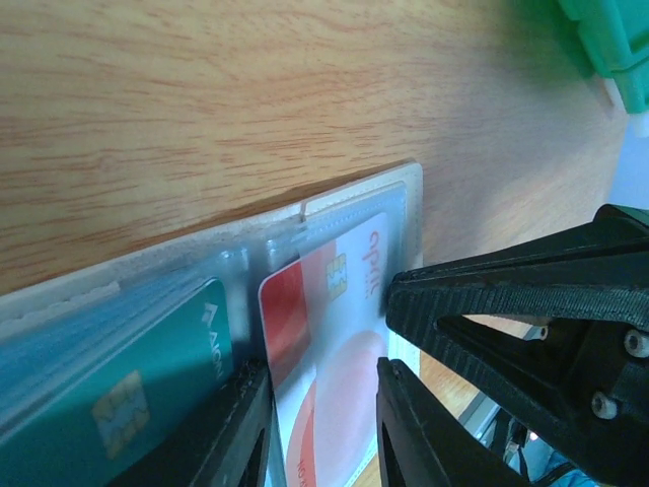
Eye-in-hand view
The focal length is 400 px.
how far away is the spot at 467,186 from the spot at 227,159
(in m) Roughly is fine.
0.12 m
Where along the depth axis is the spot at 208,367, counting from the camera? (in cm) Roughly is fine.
8 cm
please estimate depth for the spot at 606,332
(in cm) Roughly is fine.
11 cm
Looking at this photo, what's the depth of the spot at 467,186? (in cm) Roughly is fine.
17 cm
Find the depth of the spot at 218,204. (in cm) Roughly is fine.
8 cm
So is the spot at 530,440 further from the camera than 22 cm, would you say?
Yes
